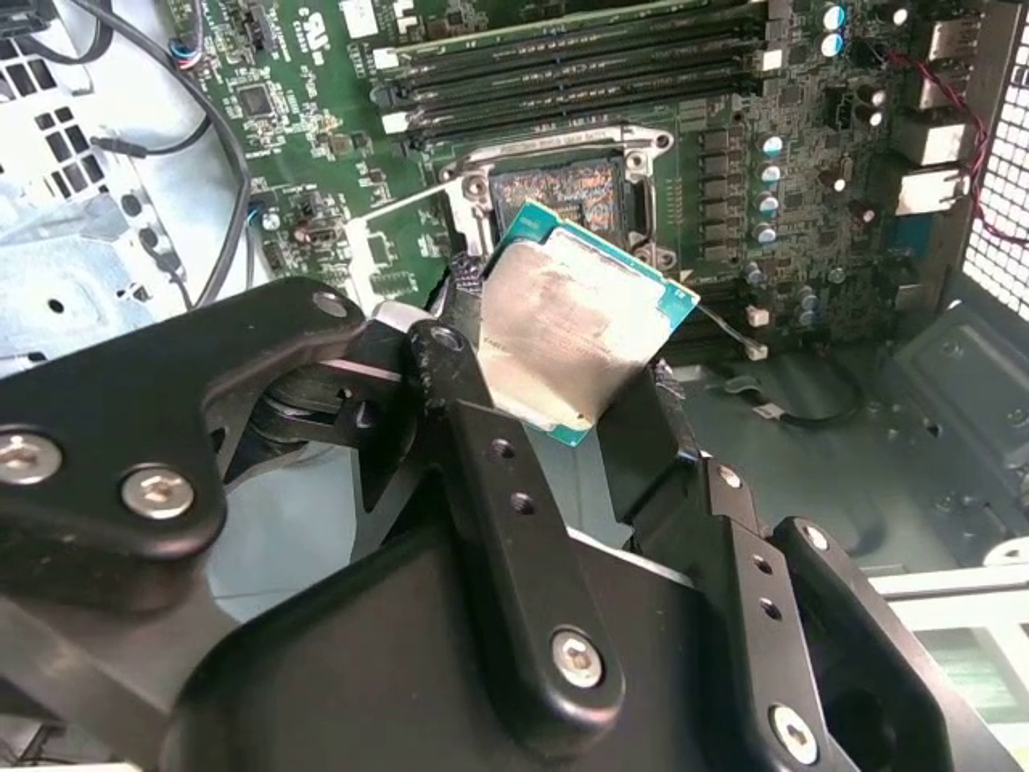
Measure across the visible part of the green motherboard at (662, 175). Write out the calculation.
Real size ≈ 29.5 cm
Edge pixels: (253, 175), (955, 175)
Apparent size = 955 - 253 = 702 px
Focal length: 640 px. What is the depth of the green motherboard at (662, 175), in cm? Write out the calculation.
Distance from the camera = focal length * real size / apparent size = 640 * 29.5 / 702 = 26.9 cm
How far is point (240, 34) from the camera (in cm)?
25.3
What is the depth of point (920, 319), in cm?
29.1
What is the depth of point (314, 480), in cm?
31.9
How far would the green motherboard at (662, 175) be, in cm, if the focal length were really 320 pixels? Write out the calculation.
Distance from the camera = focal length * real size / apparent size = 320 * 29.5 / 702 = 13.4 cm
